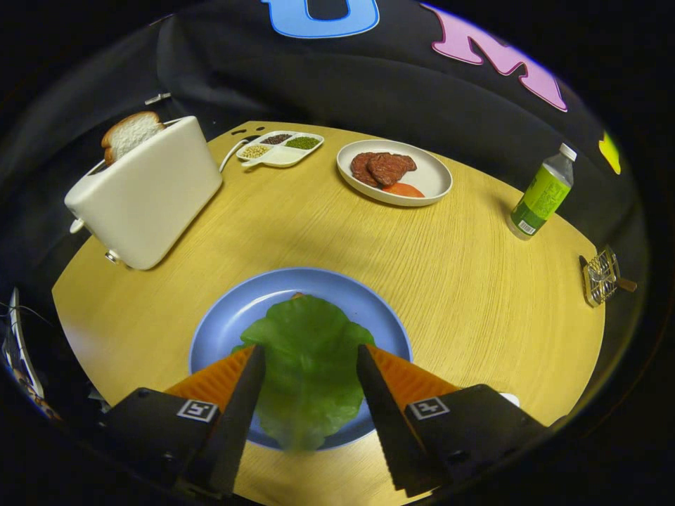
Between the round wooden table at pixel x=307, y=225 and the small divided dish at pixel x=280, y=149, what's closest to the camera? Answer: the round wooden table
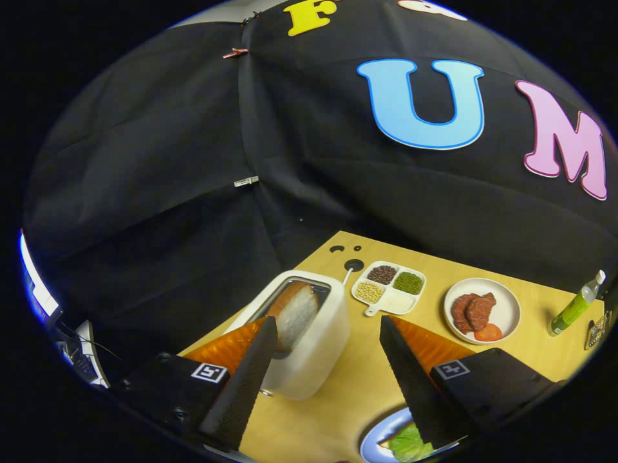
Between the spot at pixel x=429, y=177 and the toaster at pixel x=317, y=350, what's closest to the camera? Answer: the toaster at pixel x=317, y=350
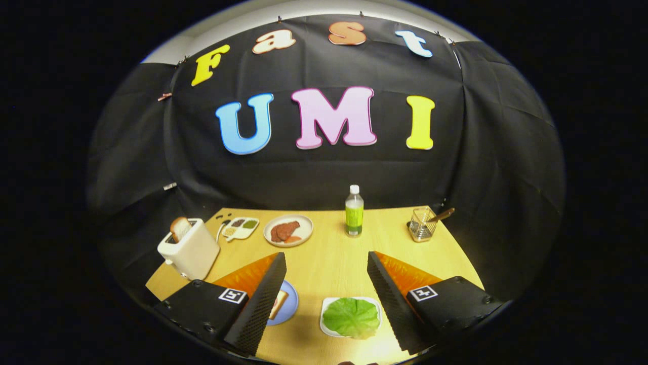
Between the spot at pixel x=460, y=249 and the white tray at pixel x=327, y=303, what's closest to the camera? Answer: the white tray at pixel x=327, y=303
